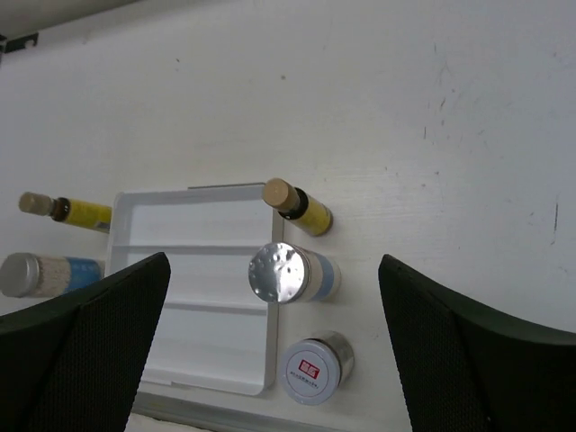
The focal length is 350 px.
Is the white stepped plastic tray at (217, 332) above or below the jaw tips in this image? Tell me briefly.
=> The white stepped plastic tray at (217, 332) appears below the jaw tips in the image.
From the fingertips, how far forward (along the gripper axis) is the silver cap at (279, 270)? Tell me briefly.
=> I'd say 87mm.
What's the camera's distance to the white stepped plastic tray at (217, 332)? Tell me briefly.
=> The white stepped plastic tray sits about 492mm away.
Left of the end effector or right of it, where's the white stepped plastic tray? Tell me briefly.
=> Left.
